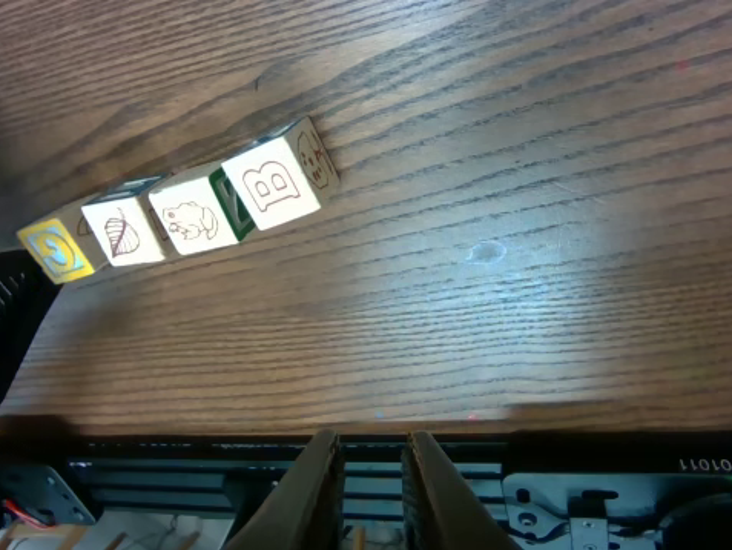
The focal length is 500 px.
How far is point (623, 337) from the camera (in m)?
0.221
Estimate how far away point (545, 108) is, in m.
0.180
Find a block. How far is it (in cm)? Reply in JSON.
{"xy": [280, 171], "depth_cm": 18.3}
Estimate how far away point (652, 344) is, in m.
0.220
